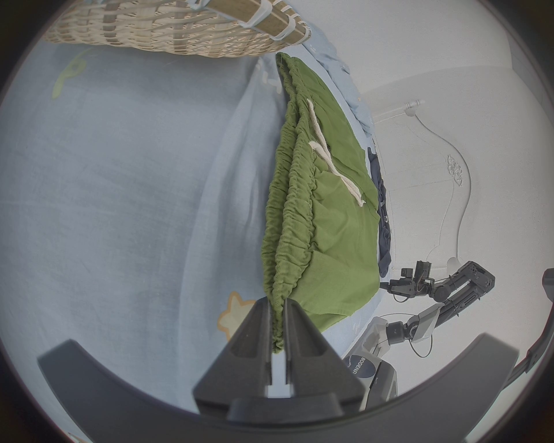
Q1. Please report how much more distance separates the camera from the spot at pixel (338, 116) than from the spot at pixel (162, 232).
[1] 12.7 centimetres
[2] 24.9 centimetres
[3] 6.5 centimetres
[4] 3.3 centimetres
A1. [1] 12.7 centimetres

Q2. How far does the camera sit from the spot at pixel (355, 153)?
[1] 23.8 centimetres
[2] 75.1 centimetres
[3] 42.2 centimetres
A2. [1] 23.8 centimetres

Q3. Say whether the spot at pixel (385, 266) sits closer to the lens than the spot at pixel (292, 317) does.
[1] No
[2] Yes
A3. [1] No

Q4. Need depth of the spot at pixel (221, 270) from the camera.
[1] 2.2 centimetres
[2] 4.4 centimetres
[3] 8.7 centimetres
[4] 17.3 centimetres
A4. [3] 8.7 centimetres

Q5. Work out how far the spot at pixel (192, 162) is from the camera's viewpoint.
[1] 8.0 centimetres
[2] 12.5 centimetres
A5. [1] 8.0 centimetres

